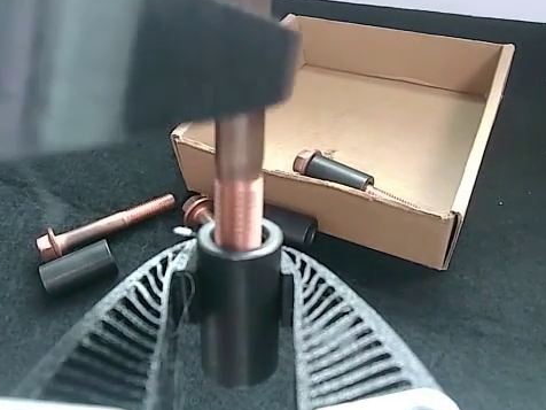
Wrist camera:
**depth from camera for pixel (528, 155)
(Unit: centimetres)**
It's 33.1 centimetres away.

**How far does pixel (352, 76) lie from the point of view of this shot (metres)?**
Pixel (352, 76) sits about 0.389 metres away.

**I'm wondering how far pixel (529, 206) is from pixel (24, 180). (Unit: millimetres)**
It's about 324 millimetres.

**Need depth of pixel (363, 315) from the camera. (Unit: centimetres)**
10.4 centimetres.

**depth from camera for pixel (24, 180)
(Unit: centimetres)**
Pixel (24, 180) sits about 36.1 centimetres away.

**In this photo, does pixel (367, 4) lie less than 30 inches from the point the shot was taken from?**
yes

